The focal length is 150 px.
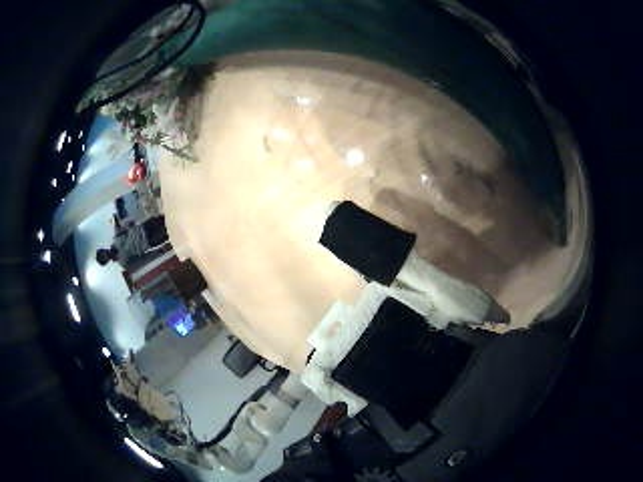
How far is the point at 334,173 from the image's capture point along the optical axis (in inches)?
2.88

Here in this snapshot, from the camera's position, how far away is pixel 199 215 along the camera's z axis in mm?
190

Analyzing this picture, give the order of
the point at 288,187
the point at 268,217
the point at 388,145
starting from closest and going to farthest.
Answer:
the point at 388,145, the point at 288,187, the point at 268,217

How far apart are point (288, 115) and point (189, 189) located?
0.203m

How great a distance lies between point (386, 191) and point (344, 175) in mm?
22

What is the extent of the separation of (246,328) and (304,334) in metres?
0.302

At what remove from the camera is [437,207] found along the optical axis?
55 mm

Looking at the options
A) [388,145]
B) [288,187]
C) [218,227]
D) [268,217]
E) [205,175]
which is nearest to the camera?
[388,145]

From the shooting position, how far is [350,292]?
103 mm

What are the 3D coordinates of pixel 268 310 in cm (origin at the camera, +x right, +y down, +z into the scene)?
(-7.0, 10.5, 19.9)

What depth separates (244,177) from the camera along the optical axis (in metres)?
0.107

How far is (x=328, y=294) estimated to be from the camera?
0.116 m

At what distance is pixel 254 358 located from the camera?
166.6 cm

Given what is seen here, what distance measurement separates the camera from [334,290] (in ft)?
0.361

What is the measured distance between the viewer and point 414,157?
0.052 m

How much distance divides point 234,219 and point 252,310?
183mm

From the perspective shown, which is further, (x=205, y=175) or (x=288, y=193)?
(x=205, y=175)

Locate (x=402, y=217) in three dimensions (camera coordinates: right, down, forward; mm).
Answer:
(41, -9, 66)

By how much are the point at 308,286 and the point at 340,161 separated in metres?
0.097

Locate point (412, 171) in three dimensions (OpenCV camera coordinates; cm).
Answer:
(4.1, -2.8, 5.5)

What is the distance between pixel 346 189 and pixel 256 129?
0.239 ft

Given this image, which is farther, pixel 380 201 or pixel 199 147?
pixel 199 147

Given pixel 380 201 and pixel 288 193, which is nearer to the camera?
pixel 380 201
